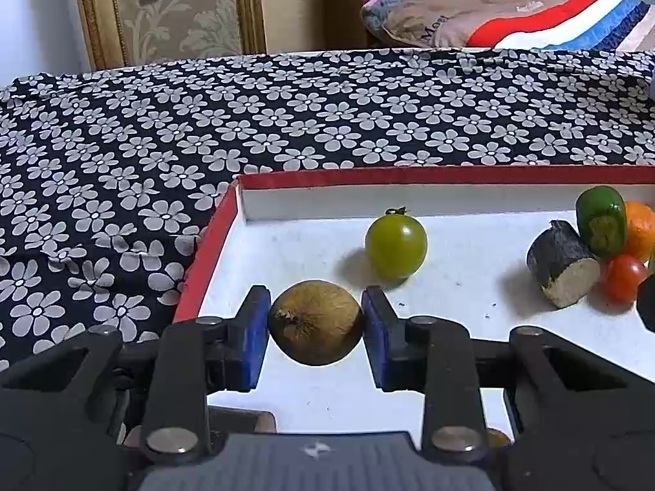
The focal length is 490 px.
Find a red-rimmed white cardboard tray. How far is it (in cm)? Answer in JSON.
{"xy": [279, 231], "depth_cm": 30.2}
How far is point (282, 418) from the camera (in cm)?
19.6
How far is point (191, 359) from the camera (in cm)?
8.8
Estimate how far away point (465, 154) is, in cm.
38.0
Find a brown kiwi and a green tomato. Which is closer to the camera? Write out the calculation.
Brown kiwi: at (314, 321), depth ≈ 13.7 cm
Green tomato: at (397, 240), depth ≈ 25.3 cm
Depths: 13.7 < 25.3
Closer to the camera: brown kiwi
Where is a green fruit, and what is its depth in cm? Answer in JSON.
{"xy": [598, 207], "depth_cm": 22.5}
